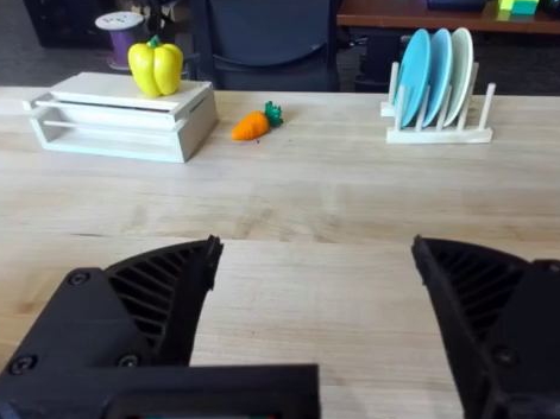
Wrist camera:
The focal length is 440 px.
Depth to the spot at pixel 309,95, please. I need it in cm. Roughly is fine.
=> 66
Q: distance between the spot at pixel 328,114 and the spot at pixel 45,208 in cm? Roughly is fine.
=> 37
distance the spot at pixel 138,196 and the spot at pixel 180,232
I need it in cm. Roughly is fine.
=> 8
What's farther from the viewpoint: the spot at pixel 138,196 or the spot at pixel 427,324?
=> spot at pixel 138,196
